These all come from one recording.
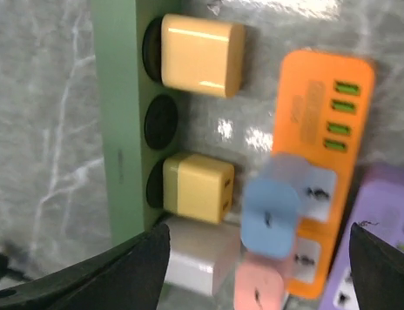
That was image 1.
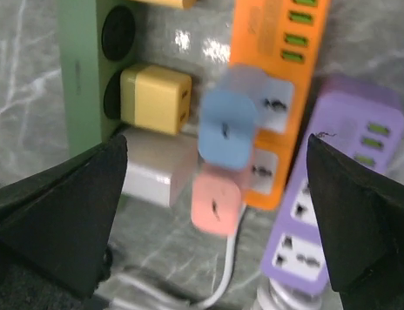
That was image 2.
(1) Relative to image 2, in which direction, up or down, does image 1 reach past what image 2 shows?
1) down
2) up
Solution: 2) up
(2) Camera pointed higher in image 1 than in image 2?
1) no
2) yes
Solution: 2) yes
